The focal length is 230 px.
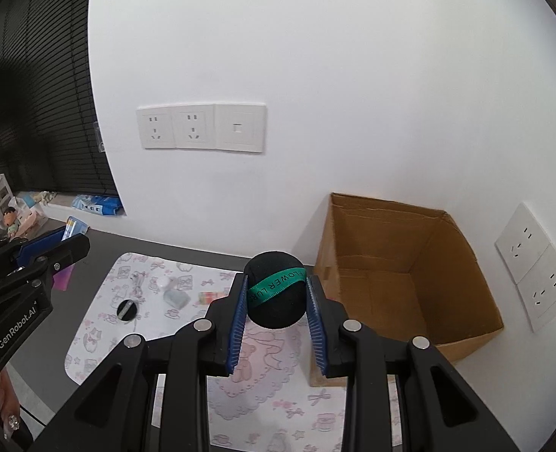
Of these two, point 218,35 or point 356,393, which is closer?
point 356,393

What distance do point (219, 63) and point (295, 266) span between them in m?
0.34

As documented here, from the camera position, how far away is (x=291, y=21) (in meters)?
0.24

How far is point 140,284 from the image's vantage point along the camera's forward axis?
0.49 m

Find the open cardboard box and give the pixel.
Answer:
(406, 285)

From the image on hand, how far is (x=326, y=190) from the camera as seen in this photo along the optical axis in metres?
0.43

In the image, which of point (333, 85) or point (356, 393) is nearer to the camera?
point (356, 393)

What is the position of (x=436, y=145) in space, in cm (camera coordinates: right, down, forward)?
(28.4, -14.3, 33.0)

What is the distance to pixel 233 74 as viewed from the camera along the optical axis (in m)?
0.30

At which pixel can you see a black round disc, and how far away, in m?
(128, 309), 0.415 m

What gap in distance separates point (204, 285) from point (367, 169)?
1.384 ft

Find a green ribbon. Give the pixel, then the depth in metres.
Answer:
(277, 285), 0.109 metres

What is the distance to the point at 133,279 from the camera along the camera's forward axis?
49.3 centimetres

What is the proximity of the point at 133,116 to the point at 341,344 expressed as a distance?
1.601ft

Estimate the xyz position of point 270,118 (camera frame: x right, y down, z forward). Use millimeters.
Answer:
(-12, -174, 350)

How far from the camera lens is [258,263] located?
11.6 cm

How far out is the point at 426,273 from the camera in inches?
18.03

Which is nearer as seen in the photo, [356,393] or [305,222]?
[356,393]

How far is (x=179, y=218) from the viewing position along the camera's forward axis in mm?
523

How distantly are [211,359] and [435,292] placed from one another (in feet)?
1.68
